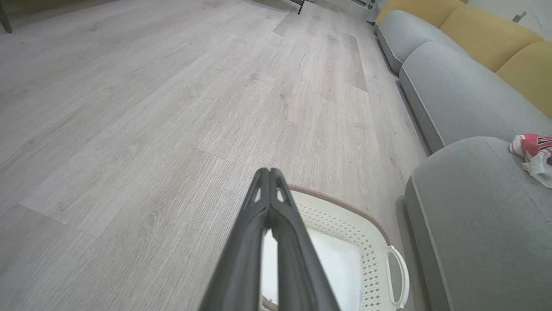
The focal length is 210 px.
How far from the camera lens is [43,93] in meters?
0.60

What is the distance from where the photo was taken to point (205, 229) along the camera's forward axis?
49.2 centimetres

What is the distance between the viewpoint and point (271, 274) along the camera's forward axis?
15.68 inches

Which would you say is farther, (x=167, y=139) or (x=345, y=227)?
(x=167, y=139)

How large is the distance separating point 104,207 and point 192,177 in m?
0.20

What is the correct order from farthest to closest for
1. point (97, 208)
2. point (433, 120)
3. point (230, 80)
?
point (433, 120) → point (230, 80) → point (97, 208)

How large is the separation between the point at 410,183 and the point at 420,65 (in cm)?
107.8

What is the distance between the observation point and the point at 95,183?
48.1 cm

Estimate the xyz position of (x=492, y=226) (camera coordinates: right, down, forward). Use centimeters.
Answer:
(45.4, 16.5, 41.1)

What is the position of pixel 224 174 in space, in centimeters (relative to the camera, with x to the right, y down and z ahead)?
(-14.1, 7.7, 60.7)

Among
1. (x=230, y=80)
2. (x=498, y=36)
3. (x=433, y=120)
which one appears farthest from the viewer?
(x=498, y=36)

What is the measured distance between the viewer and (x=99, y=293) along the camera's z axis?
35.8 cm

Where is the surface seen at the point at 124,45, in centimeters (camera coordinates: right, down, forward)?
(-63.4, -43.6, 87.3)

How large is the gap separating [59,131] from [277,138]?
63.3 cm

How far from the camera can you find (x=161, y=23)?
3.576 feet

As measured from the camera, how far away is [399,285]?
0.38m

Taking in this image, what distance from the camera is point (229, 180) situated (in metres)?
0.60

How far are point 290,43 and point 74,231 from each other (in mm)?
1486

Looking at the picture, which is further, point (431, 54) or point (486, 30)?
point (486, 30)

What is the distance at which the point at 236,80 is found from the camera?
3.113 ft

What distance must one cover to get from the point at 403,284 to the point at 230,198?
0.42m

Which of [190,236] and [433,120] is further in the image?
[433,120]

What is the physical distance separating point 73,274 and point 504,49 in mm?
2508
